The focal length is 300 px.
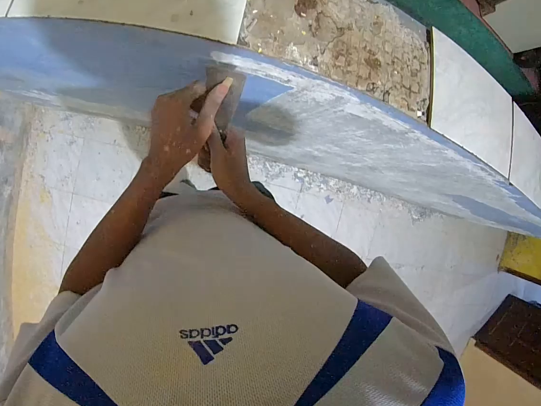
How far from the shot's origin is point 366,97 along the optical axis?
0.36 metres

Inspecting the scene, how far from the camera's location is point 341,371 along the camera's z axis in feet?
0.58

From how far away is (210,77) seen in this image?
32.8 cm

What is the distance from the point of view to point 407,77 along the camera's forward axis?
1.221 feet

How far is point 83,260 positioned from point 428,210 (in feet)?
7.31

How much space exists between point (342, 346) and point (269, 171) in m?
1.43

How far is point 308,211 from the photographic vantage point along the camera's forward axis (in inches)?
66.74

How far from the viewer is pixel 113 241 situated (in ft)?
1.11

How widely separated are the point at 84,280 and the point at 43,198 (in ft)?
4.41

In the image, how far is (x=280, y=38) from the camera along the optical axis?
312 millimetres

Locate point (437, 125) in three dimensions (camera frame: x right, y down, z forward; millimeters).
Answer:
(262, -111, 389)

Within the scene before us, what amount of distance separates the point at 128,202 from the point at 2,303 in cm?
168.6

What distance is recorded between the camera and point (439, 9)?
59.24 inches

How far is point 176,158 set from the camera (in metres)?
0.35

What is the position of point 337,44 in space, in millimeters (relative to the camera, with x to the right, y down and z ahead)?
(97, -198, 333)

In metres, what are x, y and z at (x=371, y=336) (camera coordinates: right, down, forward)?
(0.087, 0.106, 0.213)
